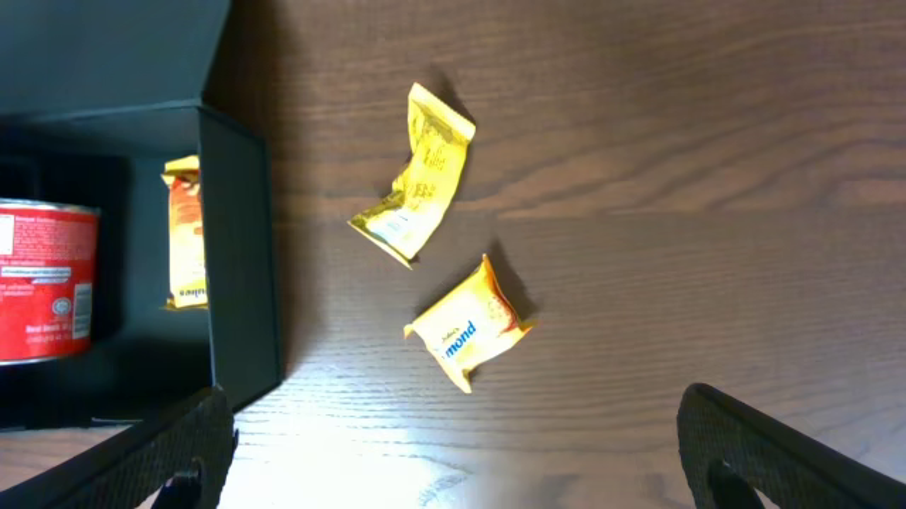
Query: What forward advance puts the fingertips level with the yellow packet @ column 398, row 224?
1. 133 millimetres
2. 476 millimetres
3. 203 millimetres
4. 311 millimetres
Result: 3
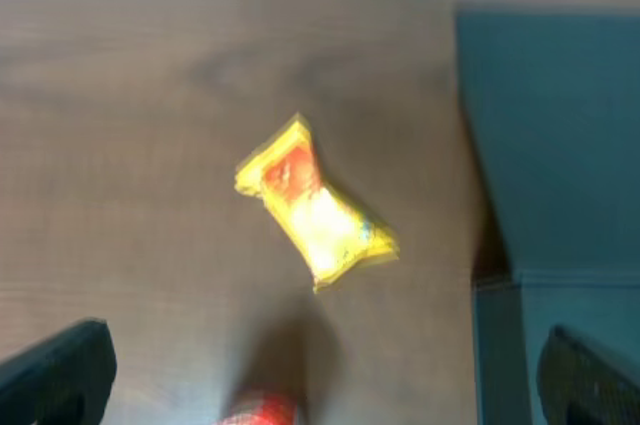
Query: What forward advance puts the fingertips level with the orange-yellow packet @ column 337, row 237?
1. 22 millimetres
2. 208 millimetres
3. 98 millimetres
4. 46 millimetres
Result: 2
